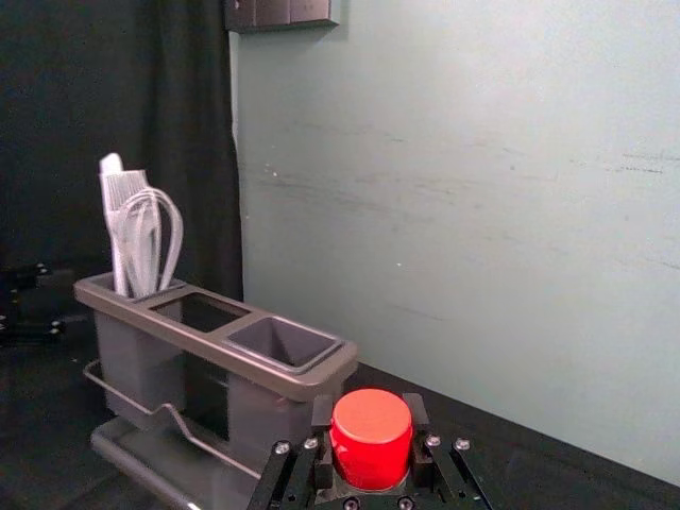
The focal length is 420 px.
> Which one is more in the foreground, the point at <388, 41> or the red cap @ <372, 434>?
The red cap @ <372, 434>
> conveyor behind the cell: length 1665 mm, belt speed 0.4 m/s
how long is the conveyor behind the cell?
The conveyor is 1665 mm long.
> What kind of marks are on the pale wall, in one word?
Scuffs
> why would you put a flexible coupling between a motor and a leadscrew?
It tolerates small misalignments between the two shafts, which reduces stress on the bearings.
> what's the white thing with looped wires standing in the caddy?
a whisk
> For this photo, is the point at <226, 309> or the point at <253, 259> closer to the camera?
The point at <226, 309>
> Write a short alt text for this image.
A robot gripper holds a red cylindrical object near a grey utensil caddy with white utensils in it.
